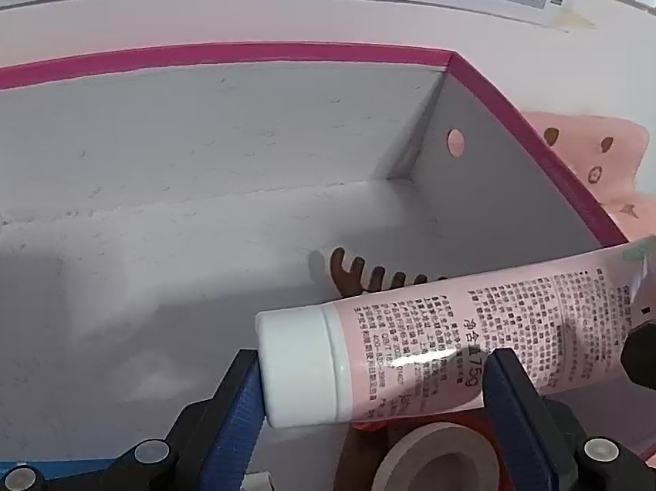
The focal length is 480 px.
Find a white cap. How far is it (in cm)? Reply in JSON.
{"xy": [300, 371], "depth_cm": 11.0}
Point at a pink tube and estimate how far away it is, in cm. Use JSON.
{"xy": [407, 350], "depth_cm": 11.9}
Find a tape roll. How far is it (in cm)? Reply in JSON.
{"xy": [434, 489], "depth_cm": 18.9}
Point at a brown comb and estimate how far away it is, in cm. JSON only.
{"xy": [347, 280], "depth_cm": 24.9}
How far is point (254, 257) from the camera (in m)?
0.266
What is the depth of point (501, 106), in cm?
24.8
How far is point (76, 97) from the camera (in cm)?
19.9
